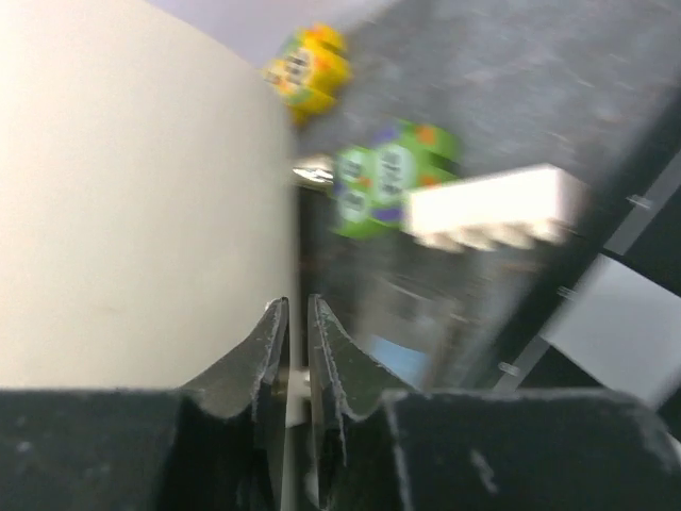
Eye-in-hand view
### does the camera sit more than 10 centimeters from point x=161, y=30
yes

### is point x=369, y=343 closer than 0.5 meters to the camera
yes

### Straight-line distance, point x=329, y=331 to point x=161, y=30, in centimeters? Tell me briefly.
From point x=329, y=331 to point x=161, y=30 it is 14.0 centimeters.

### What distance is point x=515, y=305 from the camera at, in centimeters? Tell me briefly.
The z-distance from the camera to point x=515, y=305 is 20.2 centimeters.

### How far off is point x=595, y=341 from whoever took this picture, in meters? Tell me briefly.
The distance between the lens and point x=595, y=341 is 0.162 meters.

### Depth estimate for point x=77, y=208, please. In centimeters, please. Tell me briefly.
In this image, the depth of point x=77, y=208 is roughly 13.7 centimeters.

